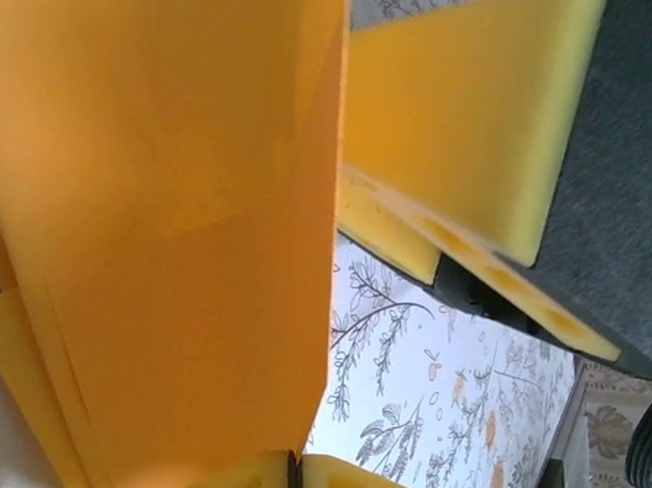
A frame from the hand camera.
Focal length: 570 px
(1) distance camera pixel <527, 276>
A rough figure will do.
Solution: 75 mm
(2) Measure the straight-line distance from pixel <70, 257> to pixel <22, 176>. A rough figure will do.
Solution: 15 mm
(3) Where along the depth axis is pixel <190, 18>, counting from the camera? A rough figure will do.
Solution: 93 mm
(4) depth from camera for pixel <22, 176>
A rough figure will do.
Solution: 88 mm
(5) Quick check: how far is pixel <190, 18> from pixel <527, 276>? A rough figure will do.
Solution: 66 mm
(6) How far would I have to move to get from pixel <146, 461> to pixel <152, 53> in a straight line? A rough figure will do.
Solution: 74 mm
